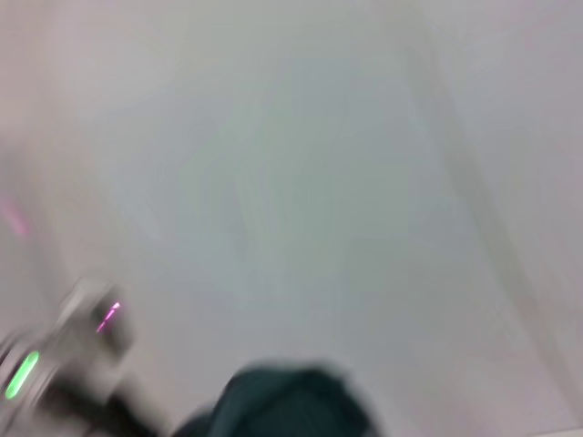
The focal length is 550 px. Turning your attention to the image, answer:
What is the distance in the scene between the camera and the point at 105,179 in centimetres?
94.8

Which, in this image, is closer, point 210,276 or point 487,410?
point 487,410

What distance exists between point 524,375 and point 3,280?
1.10 metres

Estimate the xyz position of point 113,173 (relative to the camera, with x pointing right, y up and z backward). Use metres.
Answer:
(-0.310, 0.080, -0.932)

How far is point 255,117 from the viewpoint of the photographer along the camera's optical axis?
735mm

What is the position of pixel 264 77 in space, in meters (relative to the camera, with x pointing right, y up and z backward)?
(-0.043, 0.184, -0.712)

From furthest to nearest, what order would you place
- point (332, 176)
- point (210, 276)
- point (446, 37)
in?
point (210, 276)
point (332, 176)
point (446, 37)

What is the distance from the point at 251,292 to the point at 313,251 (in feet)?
0.47

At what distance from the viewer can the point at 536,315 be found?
0.56m

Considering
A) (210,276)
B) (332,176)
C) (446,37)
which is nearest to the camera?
(446,37)

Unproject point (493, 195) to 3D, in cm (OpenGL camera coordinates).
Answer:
(19.8, 2.6, -56.1)

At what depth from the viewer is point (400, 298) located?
654 mm

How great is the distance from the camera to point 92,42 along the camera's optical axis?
35.07 inches

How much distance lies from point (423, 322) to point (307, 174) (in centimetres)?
22.9

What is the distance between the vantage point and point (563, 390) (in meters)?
0.56

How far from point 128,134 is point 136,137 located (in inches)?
0.67

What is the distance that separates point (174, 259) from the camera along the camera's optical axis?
2.930 feet

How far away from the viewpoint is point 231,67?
745 mm

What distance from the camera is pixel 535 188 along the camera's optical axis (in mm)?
534

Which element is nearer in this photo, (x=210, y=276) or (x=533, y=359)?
(x=533, y=359)

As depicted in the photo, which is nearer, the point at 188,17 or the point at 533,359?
the point at 533,359

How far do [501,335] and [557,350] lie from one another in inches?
2.19

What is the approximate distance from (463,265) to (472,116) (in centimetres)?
15.9
